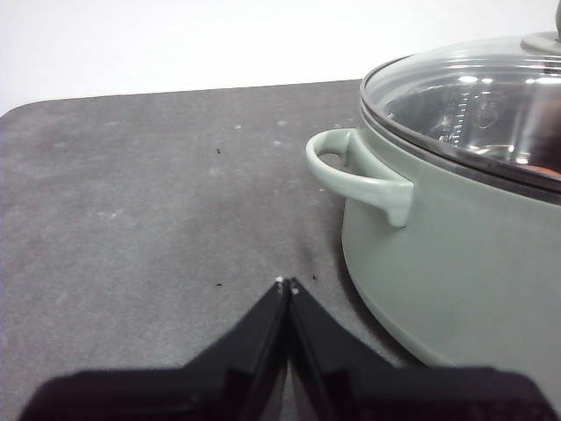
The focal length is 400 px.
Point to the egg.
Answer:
(547, 170)

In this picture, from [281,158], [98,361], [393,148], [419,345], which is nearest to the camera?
[393,148]

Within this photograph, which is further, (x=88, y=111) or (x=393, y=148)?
(x=88, y=111)

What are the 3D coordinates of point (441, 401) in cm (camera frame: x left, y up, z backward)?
(-2.1, -2.5, -5.2)

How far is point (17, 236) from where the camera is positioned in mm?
366

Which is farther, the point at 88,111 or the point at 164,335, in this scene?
the point at 88,111

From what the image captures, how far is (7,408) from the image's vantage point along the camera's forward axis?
0.743 ft

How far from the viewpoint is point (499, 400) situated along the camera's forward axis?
5.1cm

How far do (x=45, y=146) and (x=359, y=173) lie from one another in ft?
1.57

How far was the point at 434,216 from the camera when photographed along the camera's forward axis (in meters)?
0.18

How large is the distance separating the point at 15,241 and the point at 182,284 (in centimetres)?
17.2

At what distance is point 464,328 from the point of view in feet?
0.62

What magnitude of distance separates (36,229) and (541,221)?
0.39m

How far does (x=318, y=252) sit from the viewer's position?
13.06 inches

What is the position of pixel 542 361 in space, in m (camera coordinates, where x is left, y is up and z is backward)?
(-0.111, -0.064, -0.169)

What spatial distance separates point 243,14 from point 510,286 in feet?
2.12

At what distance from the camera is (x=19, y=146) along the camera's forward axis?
1.760ft

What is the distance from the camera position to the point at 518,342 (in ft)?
0.56
